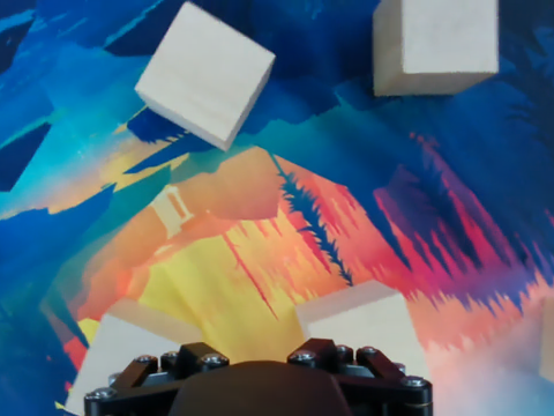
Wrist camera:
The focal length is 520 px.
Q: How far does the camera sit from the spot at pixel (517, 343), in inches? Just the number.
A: 15.1
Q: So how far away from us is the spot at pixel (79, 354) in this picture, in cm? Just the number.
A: 35.5
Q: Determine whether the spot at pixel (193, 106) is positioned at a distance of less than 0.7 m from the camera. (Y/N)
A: Y
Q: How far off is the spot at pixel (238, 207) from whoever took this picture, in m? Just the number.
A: 0.366
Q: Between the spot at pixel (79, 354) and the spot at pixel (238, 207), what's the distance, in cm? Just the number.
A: 14.9
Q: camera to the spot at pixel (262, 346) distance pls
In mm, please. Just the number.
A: 367
